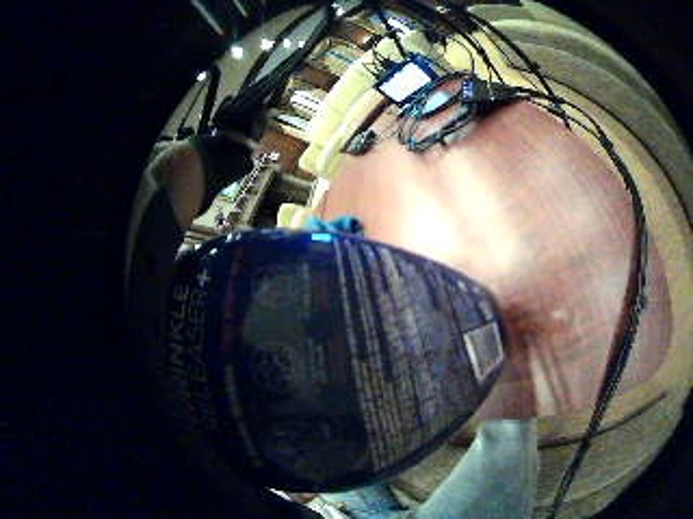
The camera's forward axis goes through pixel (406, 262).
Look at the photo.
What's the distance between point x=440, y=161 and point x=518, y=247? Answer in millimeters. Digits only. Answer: 164
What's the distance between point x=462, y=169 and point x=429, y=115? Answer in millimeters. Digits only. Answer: 199
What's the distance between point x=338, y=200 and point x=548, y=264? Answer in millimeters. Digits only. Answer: 509
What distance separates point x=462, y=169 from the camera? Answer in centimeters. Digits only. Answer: 18.8
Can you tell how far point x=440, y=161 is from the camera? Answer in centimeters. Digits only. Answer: 21.8
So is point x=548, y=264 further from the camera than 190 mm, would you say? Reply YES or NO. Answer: NO
